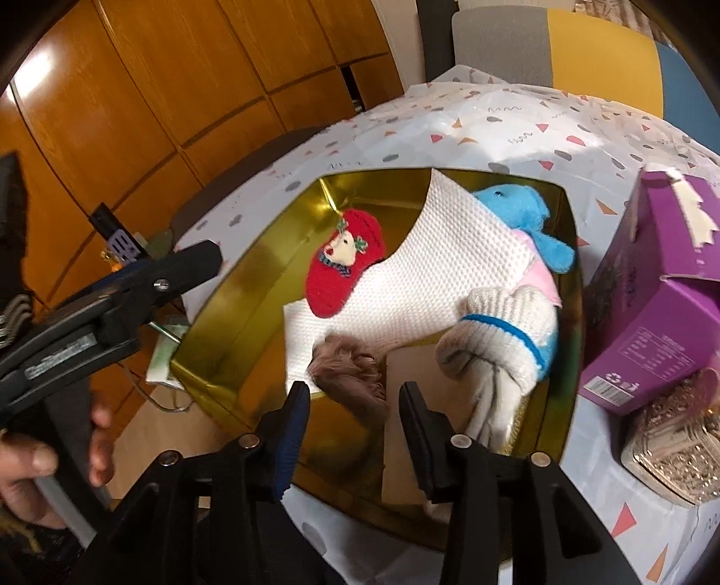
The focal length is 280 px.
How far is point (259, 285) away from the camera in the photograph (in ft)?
0.920

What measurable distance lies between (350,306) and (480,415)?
0.147 metres

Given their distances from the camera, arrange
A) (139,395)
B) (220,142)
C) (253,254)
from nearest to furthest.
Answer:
(253,254) < (220,142) < (139,395)

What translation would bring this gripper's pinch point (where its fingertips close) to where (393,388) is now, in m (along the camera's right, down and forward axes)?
(0.023, 0.008, 0.034)

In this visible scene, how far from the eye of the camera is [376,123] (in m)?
0.527

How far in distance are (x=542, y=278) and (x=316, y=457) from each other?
192mm

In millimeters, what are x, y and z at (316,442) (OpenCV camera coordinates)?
(-26, 89, 178)

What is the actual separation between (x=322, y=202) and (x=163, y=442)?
1148 mm

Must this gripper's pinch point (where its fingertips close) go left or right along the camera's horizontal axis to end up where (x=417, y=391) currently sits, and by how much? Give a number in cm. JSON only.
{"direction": "right", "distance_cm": 2.4}

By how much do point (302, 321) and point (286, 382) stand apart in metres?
0.057

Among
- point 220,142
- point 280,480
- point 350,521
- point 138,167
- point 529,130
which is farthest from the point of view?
point 220,142

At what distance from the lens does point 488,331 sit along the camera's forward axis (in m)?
0.112

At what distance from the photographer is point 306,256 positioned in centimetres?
30.4

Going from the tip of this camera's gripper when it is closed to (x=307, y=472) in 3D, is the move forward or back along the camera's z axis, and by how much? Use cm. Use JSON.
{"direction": "forward", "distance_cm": 2.8}

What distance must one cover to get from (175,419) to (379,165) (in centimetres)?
114.9

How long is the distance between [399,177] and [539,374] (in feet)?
0.797

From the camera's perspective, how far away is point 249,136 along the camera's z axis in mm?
826

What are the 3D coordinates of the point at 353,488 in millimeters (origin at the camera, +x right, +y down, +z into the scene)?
(0, 112, 152)

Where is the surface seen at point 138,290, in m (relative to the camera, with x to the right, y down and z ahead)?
(-0.080, -0.009, 0.080)

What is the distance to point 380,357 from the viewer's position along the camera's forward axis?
0.603 ft

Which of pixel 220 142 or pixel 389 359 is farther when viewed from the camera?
pixel 220 142

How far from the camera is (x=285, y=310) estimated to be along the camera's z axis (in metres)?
0.259

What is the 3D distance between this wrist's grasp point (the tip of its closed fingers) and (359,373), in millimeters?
47

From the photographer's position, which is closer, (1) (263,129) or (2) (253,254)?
(2) (253,254)

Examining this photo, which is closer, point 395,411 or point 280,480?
point 280,480

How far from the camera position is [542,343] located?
0.110m

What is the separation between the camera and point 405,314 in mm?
197
